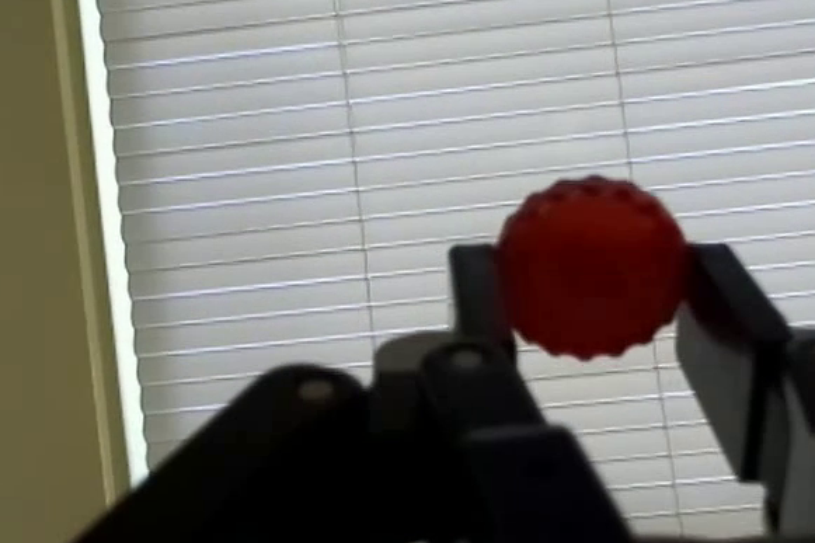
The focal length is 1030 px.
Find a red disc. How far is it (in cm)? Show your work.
Location: (594, 239)
Opposite edges: (501, 280), (683, 255)
Size in the image = sqrt((683 - 501)**2 + (280 - 255)**2) = 184 px
Real size ~ 2.9 cm
Distance from the camera = focal length * real size / size in the image = 1030 * 2.9 / 184 = 16.2 cm
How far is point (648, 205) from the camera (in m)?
0.161
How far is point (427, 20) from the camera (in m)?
0.761
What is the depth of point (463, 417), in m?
0.112
